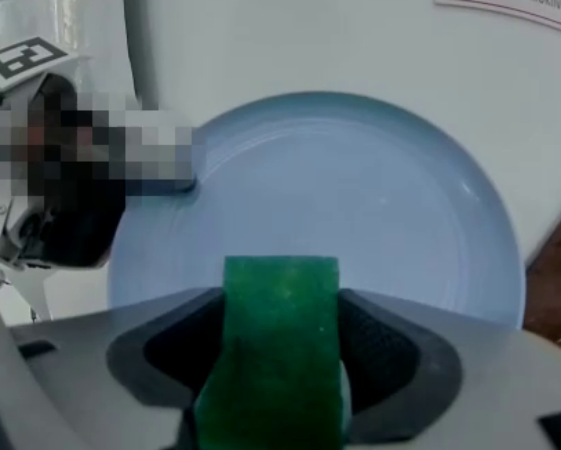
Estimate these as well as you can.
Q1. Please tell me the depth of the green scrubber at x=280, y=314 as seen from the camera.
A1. approx. 9.3 cm

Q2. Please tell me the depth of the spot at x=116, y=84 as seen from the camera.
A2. approx. 34.9 cm

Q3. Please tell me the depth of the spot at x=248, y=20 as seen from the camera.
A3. approx. 24.9 cm

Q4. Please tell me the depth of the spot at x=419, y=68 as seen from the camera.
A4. approx. 18.6 cm

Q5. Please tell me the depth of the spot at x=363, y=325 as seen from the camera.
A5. approx. 7.5 cm

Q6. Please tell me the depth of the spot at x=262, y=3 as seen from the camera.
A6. approx. 22.3 cm

